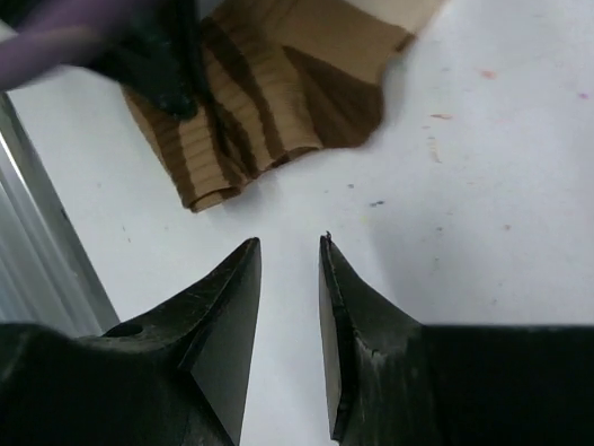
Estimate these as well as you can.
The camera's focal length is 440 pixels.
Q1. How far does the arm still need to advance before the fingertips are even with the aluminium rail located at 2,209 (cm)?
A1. 8.8 cm

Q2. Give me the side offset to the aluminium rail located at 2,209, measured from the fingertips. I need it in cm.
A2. left by 18.7 cm

